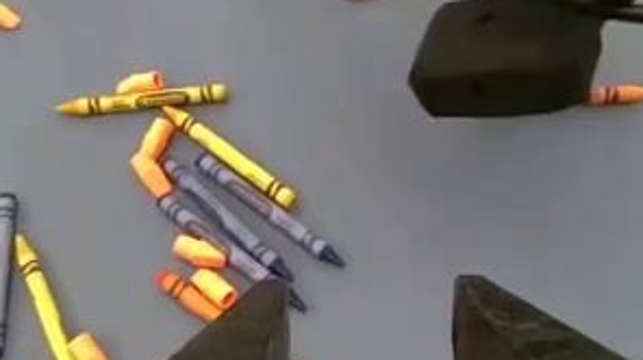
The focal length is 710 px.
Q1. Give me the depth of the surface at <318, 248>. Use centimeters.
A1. 32.8 cm

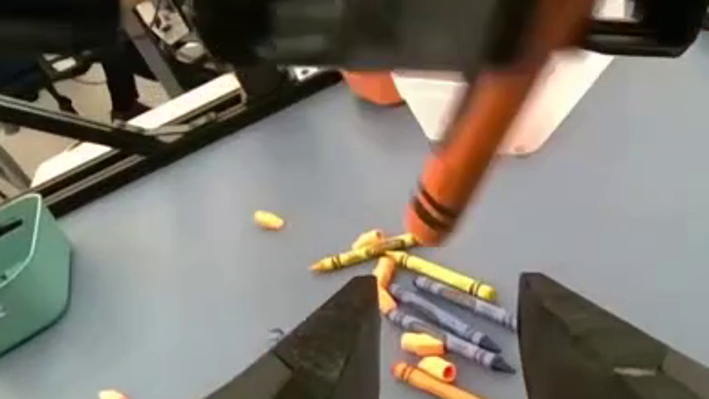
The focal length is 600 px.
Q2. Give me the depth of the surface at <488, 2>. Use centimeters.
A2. 6.5 cm

